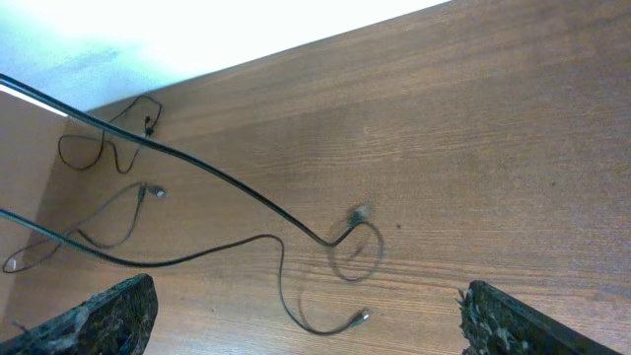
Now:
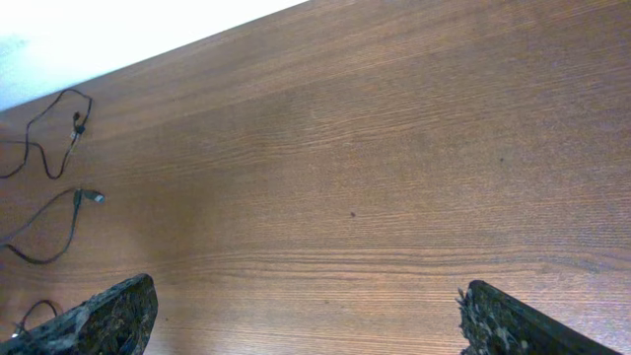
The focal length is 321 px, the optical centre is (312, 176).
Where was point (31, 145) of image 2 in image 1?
[105, 142]
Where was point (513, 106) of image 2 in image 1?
[568, 132]
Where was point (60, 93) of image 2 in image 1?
[136, 98]
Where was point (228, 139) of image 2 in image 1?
[283, 148]
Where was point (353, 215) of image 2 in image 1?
[399, 227]
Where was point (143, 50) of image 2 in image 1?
[212, 64]
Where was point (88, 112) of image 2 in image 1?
[157, 117]
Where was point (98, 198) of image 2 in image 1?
[159, 194]
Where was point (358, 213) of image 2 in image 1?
[404, 225]
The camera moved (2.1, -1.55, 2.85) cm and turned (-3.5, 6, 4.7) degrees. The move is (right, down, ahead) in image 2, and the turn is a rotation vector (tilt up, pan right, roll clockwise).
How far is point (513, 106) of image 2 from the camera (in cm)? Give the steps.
Match in image 1: (568, 132)
Lens distortion: small
With the camera's turn undone = (568, 132) rotated by (3.5, -6, -4.7) degrees = (515, 97)
Shift in y = 97 − 106 = -9 px, too small to triangulate
Depth ≈ 35.9 cm
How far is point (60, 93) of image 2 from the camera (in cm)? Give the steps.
Match in image 1: (136, 98)
Lens distortion: small
With the camera's turn undone = (136, 98) rotated by (3.5, -6, -4.7) degrees = (79, 88)
Shift in x = 79 − 60 = 19 px
Pixels from centre = 79 − 312 = -233 px
Depth = (focal length × move right − pixels from centre × move ahead) / shift = (321 × 2.1 − (-233) × 2.85) / 19 = (674.1 − (-664.05)) / 19 = 1338.15 / 19 = 70.4 cm
